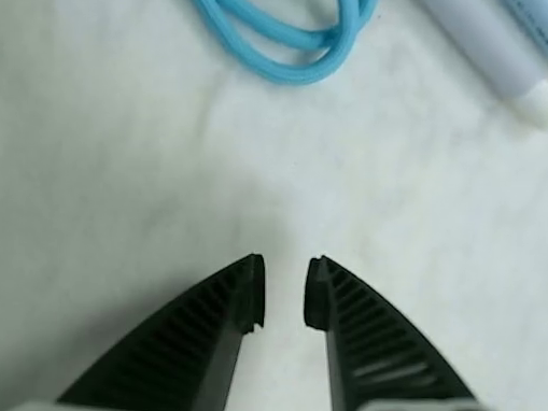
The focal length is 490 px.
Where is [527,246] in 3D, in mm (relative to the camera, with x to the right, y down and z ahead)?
(101, 17, 196)

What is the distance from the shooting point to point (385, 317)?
10.8 cm

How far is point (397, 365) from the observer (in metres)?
0.094

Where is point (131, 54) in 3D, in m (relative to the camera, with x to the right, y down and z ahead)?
(-0.046, -0.049, 0.157)

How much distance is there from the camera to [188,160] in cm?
16.1

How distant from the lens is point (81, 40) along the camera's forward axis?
15.4 centimetres

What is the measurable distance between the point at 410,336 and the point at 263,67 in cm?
10.0

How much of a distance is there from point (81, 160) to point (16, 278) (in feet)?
0.130

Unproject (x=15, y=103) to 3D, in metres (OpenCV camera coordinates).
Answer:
(-0.078, -0.031, 0.148)

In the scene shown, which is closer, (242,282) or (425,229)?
(242,282)

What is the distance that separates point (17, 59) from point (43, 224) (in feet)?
0.166

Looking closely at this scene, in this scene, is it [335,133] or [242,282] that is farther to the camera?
[335,133]

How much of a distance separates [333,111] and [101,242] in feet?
0.297

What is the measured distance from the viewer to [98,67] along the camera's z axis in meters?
0.155

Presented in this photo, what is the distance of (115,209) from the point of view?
15.5 centimetres

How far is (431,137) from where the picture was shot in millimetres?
186

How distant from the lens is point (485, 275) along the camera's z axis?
19.1 cm

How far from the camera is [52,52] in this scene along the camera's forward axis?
151mm

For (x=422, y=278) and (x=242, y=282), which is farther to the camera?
(x=422, y=278)

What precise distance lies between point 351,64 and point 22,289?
13.2cm

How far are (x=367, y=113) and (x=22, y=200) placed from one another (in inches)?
4.67
